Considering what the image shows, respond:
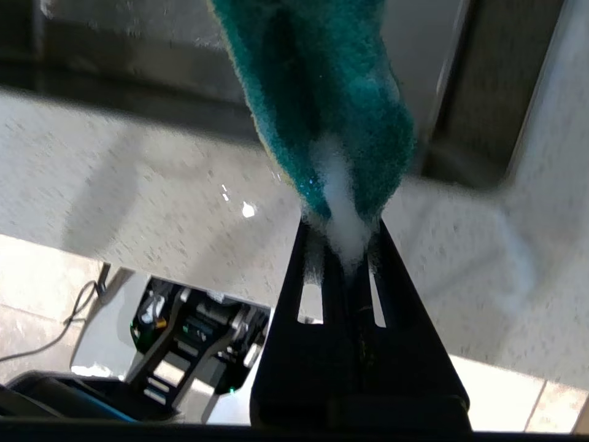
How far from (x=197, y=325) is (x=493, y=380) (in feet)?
2.659

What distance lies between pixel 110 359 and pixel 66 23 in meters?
0.846

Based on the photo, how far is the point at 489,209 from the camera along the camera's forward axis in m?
0.215

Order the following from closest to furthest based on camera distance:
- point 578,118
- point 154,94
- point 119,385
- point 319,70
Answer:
1. point 319,70
2. point 578,118
3. point 154,94
4. point 119,385

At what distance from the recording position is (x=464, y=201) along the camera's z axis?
0.712ft

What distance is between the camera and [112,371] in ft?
3.383

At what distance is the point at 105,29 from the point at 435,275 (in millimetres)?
443

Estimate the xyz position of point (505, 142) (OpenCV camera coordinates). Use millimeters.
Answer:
(121, -45, 224)

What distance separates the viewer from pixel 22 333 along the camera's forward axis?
135.2 cm

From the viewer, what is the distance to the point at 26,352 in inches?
53.38

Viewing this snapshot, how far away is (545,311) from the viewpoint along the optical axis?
223 mm

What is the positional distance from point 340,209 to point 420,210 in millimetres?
146

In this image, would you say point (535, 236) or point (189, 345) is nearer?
point (535, 236)

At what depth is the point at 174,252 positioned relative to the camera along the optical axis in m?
0.259

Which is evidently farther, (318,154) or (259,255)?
(259,255)

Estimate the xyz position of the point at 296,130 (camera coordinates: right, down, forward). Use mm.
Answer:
(0, -20, 87)

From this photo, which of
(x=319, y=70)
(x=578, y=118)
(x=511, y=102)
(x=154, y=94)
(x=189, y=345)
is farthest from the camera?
(x=189, y=345)

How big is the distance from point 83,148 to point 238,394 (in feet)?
2.911

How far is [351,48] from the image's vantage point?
0.081 m

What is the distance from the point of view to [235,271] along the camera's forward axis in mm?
254

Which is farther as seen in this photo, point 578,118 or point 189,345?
point 189,345

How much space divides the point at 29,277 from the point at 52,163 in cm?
130.2

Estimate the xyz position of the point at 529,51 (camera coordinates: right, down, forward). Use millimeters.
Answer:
(131, -94, 216)
